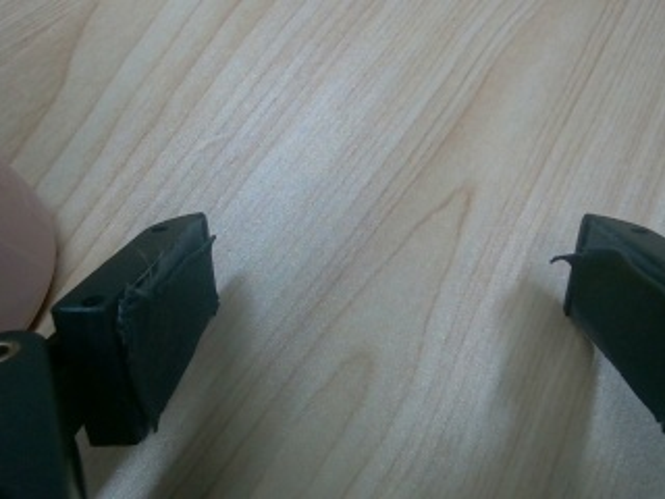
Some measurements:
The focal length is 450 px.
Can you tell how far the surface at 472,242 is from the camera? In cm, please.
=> 10.8 centimeters or so.
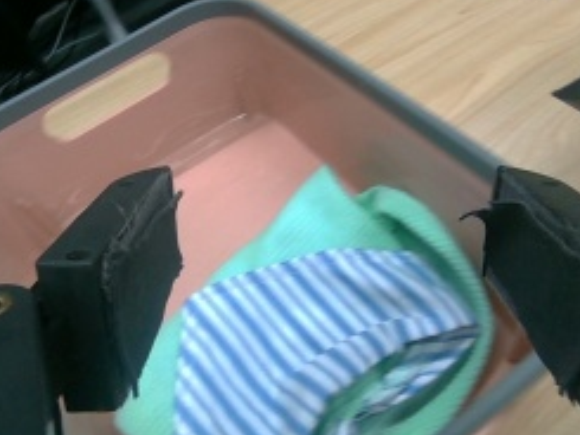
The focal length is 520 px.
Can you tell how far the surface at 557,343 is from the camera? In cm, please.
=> 8.3 centimeters or so.
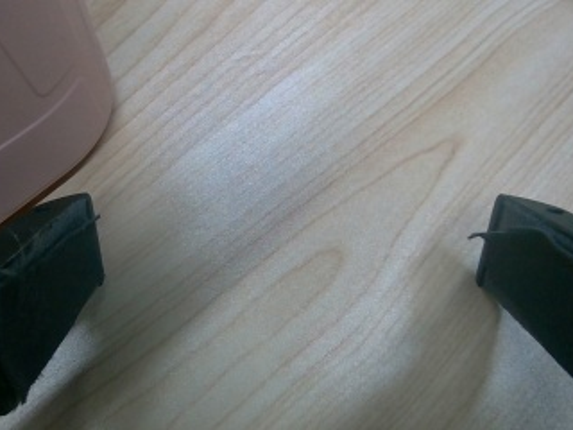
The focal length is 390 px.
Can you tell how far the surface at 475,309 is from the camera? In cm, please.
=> 9.7 centimeters or so.
